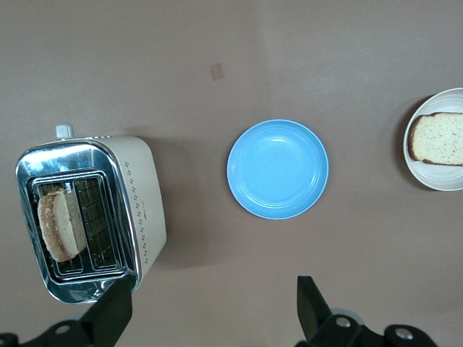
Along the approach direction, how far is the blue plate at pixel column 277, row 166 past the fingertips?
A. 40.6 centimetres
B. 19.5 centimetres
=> A. 40.6 centimetres
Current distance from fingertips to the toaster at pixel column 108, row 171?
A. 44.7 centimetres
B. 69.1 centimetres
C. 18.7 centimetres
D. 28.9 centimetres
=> D. 28.9 centimetres
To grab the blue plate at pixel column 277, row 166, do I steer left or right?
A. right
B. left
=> A. right
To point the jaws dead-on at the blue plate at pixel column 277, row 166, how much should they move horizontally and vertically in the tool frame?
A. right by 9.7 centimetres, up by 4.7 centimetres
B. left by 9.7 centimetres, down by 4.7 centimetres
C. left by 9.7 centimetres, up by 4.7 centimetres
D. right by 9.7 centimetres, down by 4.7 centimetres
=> A. right by 9.7 centimetres, up by 4.7 centimetres
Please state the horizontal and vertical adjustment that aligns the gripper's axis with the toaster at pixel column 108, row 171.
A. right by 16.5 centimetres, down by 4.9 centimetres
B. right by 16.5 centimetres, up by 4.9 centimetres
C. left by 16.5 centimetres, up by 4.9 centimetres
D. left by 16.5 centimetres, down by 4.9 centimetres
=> C. left by 16.5 centimetres, up by 4.9 centimetres
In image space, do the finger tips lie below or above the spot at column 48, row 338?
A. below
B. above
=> B. above
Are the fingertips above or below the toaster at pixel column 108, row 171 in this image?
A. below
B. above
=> A. below
